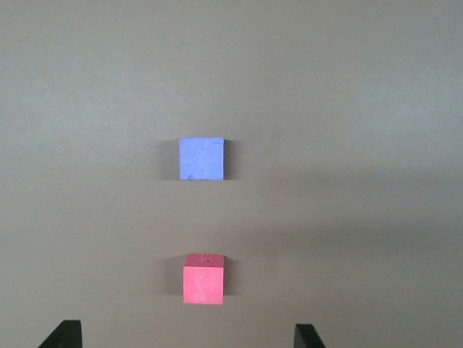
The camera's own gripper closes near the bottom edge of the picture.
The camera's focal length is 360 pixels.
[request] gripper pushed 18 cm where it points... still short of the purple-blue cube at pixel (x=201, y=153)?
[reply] Yes
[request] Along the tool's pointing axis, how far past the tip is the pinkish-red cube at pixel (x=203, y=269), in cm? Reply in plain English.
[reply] Along the gripper's pointing direction, the pinkish-red cube at pixel (x=203, y=269) lies ahead of the fingertips by 36.8 cm.
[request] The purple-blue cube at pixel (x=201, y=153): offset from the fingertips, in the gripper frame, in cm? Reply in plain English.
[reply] The TCP reaches the purple-blue cube at pixel (x=201, y=153) after a tool-frame translation of 0.4 cm left, 10.8 cm up and 35.1 cm forward.
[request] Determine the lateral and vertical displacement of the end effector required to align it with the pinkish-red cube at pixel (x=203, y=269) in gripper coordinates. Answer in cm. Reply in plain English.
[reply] In gripper coordinates, pointing the fingers straight at the pinkish-red cube at pixel (x=203, y=269) calls for a shift of 0.2 cm left and 6.2 cm down.
